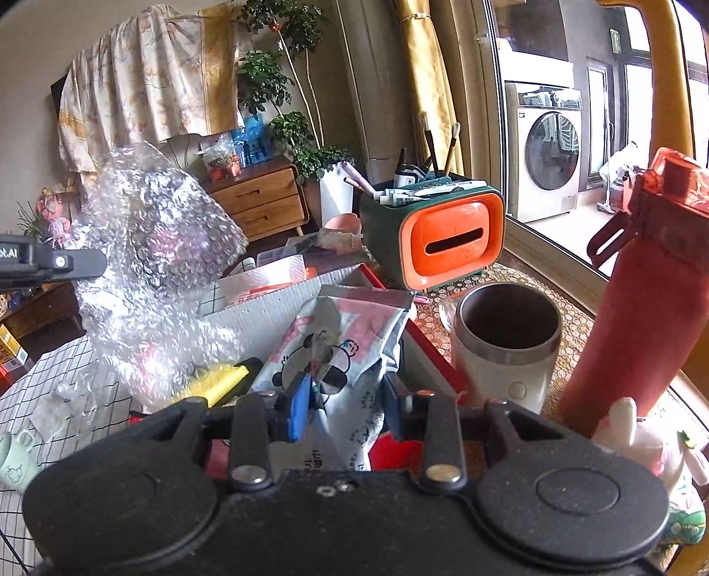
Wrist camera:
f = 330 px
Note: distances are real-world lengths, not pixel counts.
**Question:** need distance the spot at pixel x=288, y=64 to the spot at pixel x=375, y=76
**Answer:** ~44 cm

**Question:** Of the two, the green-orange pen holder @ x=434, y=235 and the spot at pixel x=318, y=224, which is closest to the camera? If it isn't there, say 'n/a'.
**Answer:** The green-orange pen holder @ x=434, y=235 is closer to the camera.

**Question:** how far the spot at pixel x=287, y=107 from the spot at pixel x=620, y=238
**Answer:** The distance is about 172 cm.

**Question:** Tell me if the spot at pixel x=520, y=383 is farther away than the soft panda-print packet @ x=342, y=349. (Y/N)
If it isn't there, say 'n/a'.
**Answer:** Y

